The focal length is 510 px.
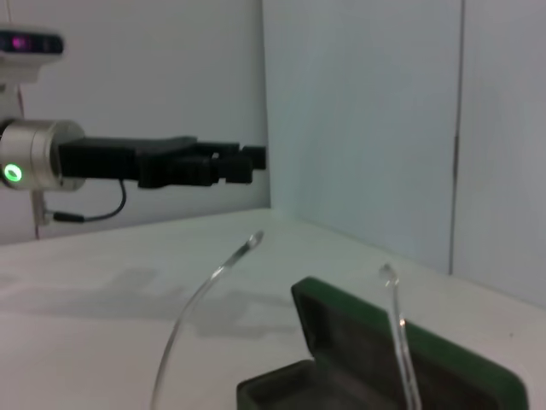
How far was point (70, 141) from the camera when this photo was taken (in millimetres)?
406

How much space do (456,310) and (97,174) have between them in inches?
13.83

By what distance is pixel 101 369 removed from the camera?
1.295 feet

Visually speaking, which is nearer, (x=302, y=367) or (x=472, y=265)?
(x=302, y=367)

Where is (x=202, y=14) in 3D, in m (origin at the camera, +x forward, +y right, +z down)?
(0.792, -0.116, -0.292)

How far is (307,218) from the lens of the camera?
83.1 cm

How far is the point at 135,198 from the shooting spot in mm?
814

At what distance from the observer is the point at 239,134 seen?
87.5 cm

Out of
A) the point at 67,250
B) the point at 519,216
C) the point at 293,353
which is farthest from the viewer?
the point at 67,250

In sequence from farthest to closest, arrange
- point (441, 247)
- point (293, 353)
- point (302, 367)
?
1. point (441, 247)
2. point (293, 353)
3. point (302, 367)

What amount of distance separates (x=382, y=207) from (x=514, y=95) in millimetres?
228

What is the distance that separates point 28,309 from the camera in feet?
1.66

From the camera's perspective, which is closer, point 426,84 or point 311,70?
point 426,84

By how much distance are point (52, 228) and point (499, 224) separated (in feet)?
1.97

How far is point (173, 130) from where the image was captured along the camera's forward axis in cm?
81.7

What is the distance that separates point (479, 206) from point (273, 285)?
234 mm

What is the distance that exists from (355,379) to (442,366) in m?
0.09

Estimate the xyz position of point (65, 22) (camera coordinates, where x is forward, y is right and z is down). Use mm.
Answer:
(700, -287, -246)

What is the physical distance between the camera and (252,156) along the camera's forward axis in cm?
40.5

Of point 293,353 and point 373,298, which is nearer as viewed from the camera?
point 293,353

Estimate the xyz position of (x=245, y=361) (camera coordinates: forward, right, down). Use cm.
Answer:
(40.6, -2.6, 12.2)

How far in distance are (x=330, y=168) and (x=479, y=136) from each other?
0.854 ft

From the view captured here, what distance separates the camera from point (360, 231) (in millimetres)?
719
